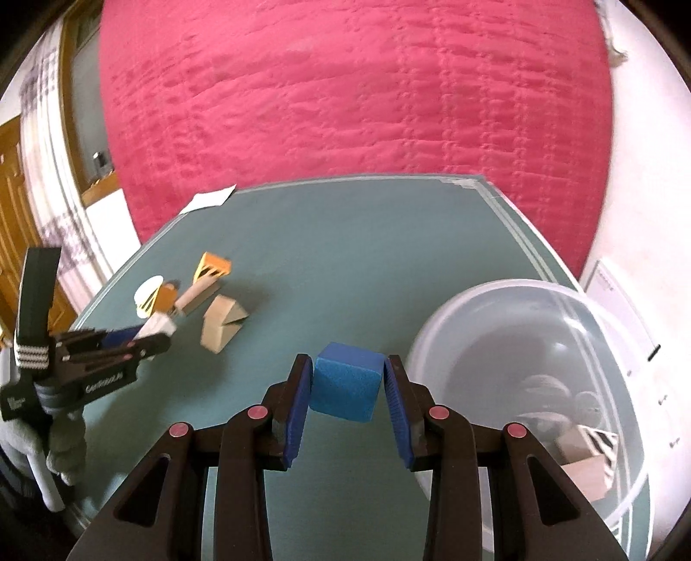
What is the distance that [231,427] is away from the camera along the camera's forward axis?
0.067 m

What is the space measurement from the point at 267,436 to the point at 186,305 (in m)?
0.259

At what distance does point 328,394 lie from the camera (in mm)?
113

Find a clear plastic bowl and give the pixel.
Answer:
(496, 311)

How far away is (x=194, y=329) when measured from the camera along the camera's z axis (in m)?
0.255

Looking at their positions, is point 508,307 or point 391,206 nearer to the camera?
point 508,307

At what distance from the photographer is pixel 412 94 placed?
484 millimetres

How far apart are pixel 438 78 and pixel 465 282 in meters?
0.526

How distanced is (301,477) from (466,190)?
21.27 inches

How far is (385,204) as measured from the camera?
44.0 cm

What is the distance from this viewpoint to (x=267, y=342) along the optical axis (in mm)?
234

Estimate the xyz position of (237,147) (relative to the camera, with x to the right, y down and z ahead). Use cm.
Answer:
(-29.4, -39.1, 60.3)

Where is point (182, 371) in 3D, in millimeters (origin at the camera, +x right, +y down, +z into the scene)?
(-156, 77, 212)

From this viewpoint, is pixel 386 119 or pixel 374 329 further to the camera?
pixel 386 119

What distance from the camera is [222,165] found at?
0.633 metres

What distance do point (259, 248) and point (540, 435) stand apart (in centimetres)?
39.6

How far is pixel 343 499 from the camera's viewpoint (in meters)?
0.126

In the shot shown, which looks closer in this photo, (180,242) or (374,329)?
(374,329)
